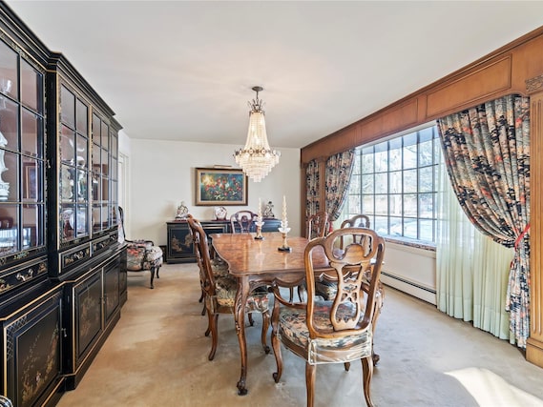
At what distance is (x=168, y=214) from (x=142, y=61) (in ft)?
12.9

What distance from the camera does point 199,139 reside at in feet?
19.5

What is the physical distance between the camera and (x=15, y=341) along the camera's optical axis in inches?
57.1

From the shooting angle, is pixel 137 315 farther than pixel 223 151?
No

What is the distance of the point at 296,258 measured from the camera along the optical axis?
2.27 m

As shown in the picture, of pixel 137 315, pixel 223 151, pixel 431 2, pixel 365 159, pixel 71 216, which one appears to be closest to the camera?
pixel 431 2

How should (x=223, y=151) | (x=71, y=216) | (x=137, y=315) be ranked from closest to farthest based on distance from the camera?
(x=71, y=216) → (x=137, y=315) → (x=223, y=151)

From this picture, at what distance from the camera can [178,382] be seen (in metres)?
2.01

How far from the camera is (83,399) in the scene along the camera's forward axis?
187 centimetres

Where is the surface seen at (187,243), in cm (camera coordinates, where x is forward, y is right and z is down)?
(580, -167, 80)

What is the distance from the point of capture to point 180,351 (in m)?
2.44

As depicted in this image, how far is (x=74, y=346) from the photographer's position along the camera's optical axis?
6.57ft

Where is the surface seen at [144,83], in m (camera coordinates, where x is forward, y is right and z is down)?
(3.05, -1.33, -1.26)

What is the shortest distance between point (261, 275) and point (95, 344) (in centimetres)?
157

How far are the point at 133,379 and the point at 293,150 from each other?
5.61 m

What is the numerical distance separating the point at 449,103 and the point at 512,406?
2.57m

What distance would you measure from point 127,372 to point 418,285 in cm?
332

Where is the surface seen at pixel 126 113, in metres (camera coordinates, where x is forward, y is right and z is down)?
(4.17, -2.07, -1.28)

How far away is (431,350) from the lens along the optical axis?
235 cm

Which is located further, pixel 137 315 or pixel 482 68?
pixel 137 315

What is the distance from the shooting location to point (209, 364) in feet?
7.31

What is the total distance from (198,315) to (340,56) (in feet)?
9.76

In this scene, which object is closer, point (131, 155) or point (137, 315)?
point (137, 315)
